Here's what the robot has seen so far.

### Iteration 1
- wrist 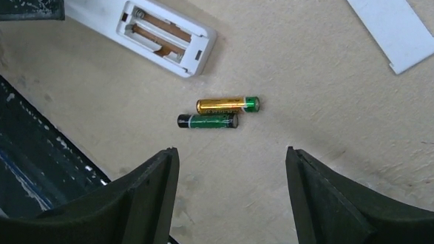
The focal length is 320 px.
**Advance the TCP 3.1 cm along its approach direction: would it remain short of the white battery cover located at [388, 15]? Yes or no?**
yes


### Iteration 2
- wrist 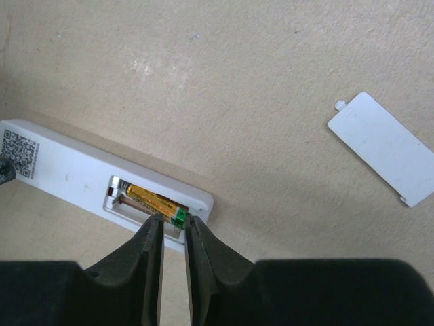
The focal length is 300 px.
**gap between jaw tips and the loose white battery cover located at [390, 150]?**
11 cm


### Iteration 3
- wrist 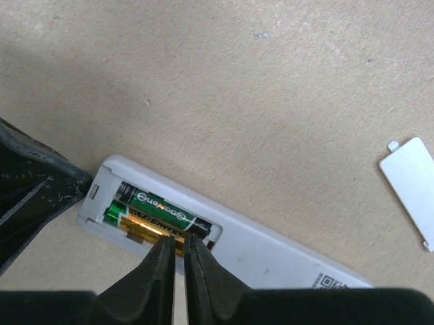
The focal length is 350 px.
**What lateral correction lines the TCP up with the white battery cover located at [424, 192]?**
right: 13 cm

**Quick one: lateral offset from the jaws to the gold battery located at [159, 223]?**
left: 1 cm

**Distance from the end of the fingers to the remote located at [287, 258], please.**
5 cm


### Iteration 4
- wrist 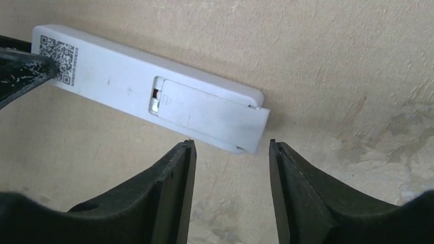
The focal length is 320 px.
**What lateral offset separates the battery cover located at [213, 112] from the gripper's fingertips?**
left: 1 cm

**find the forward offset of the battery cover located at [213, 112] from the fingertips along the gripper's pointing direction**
3 cm

